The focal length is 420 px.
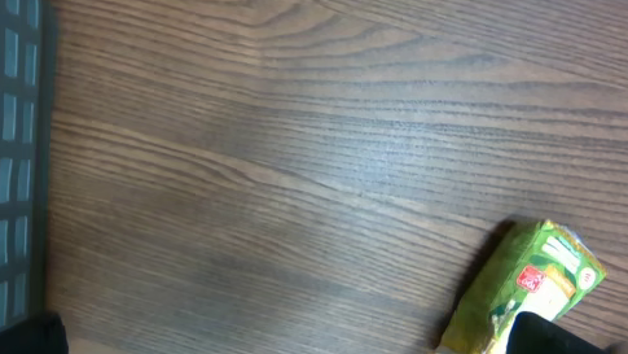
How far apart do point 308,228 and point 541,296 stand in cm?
15.6

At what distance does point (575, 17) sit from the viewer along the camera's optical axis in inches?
12.80

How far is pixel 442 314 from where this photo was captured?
1.043ft

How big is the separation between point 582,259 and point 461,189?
0.281 feet

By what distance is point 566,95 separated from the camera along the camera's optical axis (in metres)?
0.32

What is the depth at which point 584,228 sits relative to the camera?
1.066 ft

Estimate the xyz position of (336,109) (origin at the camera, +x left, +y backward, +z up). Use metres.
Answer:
(-0.015, -0.314, 0.049)

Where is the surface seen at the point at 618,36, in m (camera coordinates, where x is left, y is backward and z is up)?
(-0.222, -0.327, 0.102)

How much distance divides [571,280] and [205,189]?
0.25 m

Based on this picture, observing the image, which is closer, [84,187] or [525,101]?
[84,187]

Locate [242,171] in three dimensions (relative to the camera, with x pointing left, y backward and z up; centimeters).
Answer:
(5.3, -30.9, 0.4)

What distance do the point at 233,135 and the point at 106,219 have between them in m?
0.11

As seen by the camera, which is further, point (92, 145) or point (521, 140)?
point (521, 140)

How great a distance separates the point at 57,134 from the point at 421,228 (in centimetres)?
28.0

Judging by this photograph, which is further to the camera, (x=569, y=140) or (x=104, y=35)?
(x=569, y=140)

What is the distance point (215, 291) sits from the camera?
1.009 feet

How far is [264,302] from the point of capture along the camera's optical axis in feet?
1.02

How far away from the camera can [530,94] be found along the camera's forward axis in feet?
1.06

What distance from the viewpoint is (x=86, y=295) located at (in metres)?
0.30

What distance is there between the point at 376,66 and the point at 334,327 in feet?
0.64

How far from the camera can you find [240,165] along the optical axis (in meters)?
0.31
